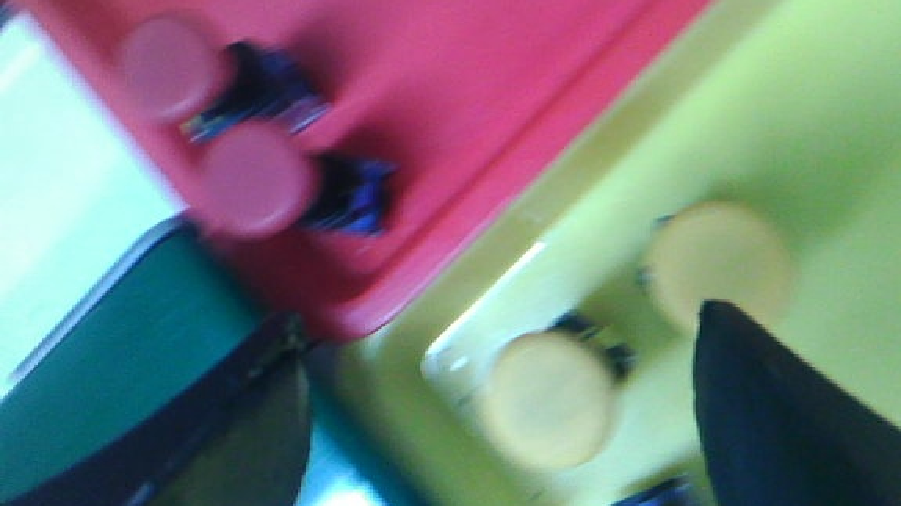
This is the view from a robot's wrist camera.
true width of the yellow button @ x=549, y=397 - 1.4 inches
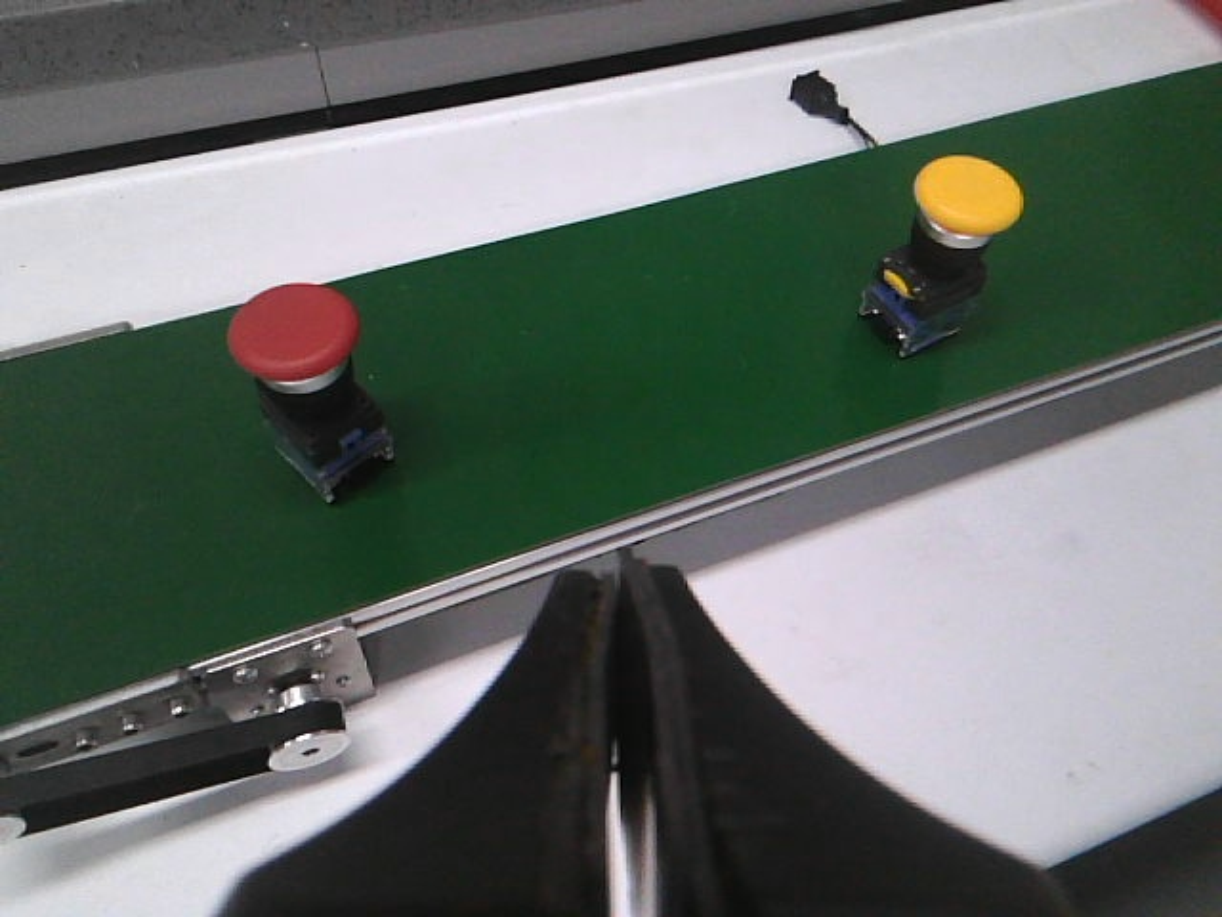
true width of the red-capped button @ x=294, y=333 - 1.5 inches
